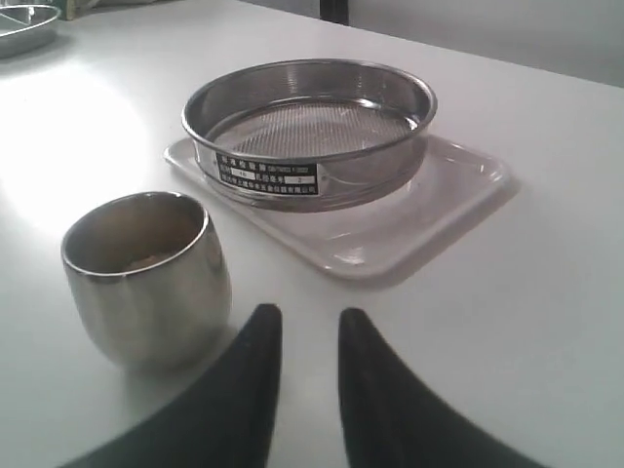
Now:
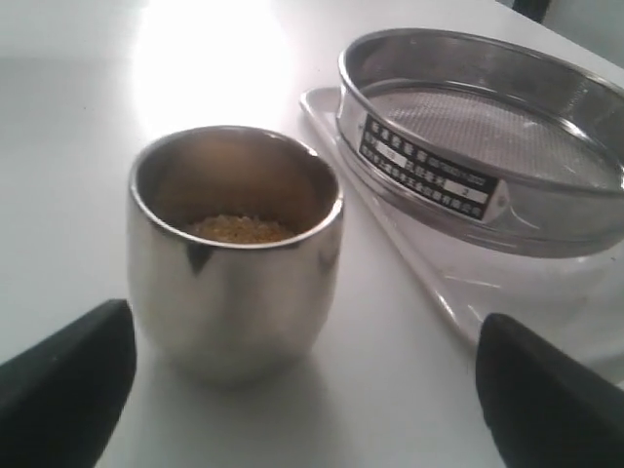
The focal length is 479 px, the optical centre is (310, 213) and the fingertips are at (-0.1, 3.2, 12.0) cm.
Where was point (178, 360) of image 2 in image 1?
[142, 362]
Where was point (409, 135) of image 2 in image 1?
[248, 156]
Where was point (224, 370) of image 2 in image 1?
[174, 355]
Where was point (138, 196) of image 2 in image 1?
[73, 265]
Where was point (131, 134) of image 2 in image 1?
[35, 236]
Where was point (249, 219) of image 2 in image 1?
[154, 256]
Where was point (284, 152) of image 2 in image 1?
[161, 203]
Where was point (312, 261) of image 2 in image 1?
[202, 260]
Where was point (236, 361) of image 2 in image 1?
[178, 345]
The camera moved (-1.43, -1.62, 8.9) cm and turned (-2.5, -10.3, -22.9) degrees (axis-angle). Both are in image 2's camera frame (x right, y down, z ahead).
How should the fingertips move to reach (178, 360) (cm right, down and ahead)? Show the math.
Match in image 1: (142, 362)
Lens distortion: small
With the camera's turn undone = (142, 362) rotated by (2.5, 10.3, 22.9) degrees = (196, 277)
Parallax in y = 277 - 360 = -83 px
Pixels from centre = 277 - 213 = 64 px
Depth = (focal length * move down - pixels from centre * move ahead) / parallax = (479 * (-1.62) - 64 * 8.9) / (-83) = (-775.98 - 569.6) / (-83) = -1345.58 / (-83) = 16.2 cm
Right of the camera = (x - centre x) * depth / focal length = (178 - 310) * 16.2 / 479 = -4.5 cm
Down from the camera = (y - centre y) * depth / focal length = (360 - 213) * 16.2 / 479 = 5.0 cm
From the fingertips = (right, down, depth) - fingertips = (-4.5, 5.0, 16.2) - (-0.1, 3.2, 12.0) = (-4.4, 1.8, 4.2) cm
Would the fingertips close on that exact spot? no
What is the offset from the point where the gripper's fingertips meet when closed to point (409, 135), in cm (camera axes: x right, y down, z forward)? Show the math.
Match in image 1: (248, 156)
Lens distortion: small
With the camera's turn undone = (248, 156) rotated by (2.5, 10.3, 22.9) degrees = (363, 133)
Parallax in x = 363 - 409 = -46 px
Pixels from centre = 363 - 310 = 53 px
Depth = (focal length * move right - pixels from centre * move ahead) / parallax = (479 * (-1.43) - 53 * 8.9) / (-46) = (-684.97 - 471.7) / (-46) = -1156.67 / (-46) = 25.1 cm
Right of the camera = (x - centre x) * depth / focal length = (409 - 310) * 25.1 / 479 = 5.2 cm
Down from the camera = (y - centre y) * depth / focal length = (135 - 213) * 25.1 / 479 = -4.1 cm
From the fingertips = (right, down, depth) - fingertips = (5.2, -4.1, 25.1) - (-0.1, 3.2, 12.0) = (5.3, -7.3, 13.1) cm
Would the fingertips close on that exact spot? no
